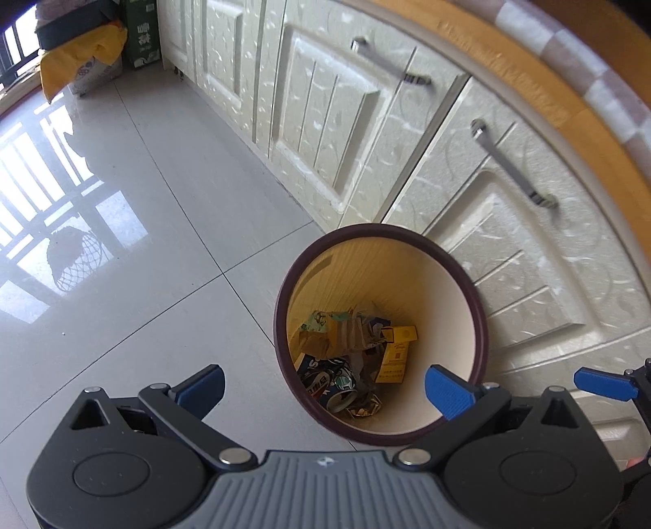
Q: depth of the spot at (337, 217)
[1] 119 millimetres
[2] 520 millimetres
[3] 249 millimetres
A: [2] 520 millimetres
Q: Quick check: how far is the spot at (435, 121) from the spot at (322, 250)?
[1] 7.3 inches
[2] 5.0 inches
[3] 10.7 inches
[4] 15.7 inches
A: [1] 7.3 inches
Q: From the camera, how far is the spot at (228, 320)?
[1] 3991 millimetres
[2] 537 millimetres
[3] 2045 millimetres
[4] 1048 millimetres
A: [2] 537 millimetres
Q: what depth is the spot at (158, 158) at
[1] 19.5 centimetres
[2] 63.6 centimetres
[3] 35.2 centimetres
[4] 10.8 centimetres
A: [2] 63.6 centimetres
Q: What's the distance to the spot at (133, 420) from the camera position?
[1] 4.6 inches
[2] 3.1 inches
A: [2] 3.1 inches
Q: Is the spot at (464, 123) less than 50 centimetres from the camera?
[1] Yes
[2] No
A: [1] Yes
